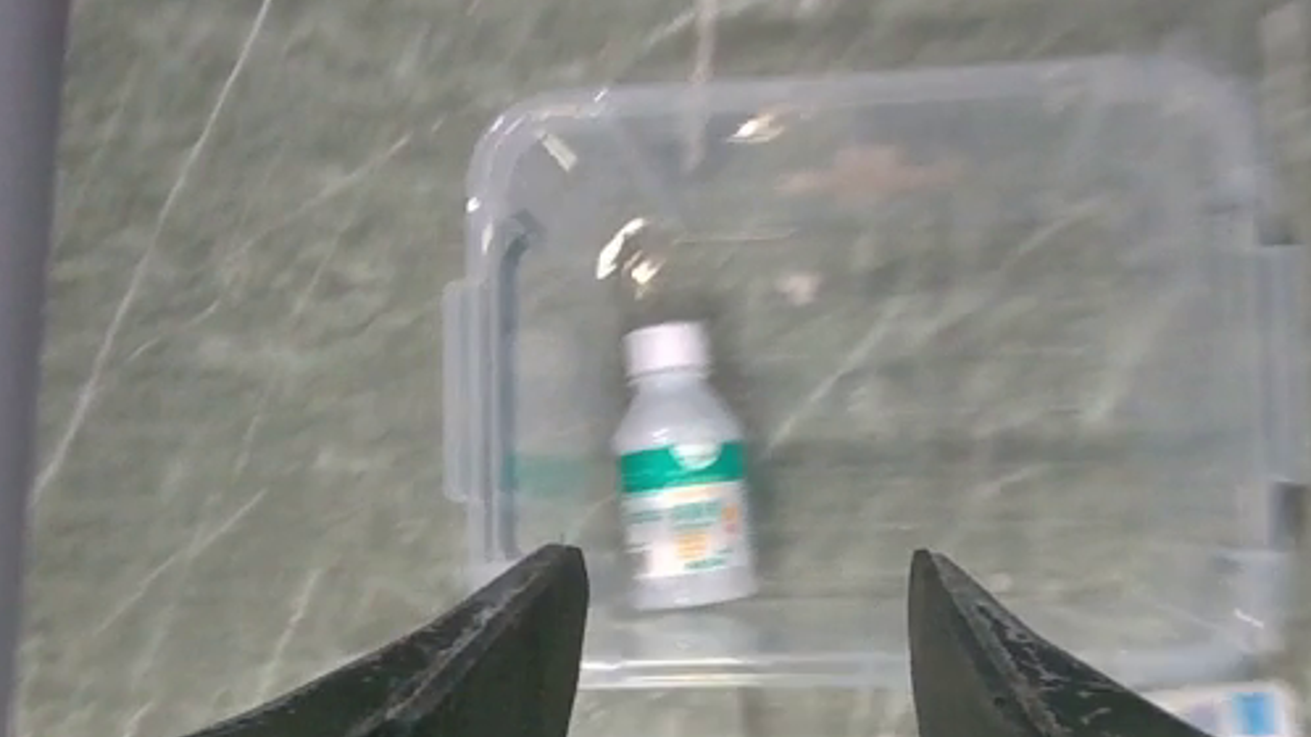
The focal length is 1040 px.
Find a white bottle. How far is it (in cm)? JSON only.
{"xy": [680, 438], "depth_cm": 35.6}
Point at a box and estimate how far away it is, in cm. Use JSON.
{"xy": [996, 296], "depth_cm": 39.4}
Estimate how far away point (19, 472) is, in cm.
43.6
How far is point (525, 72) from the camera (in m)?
0.418
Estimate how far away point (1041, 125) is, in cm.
32.3
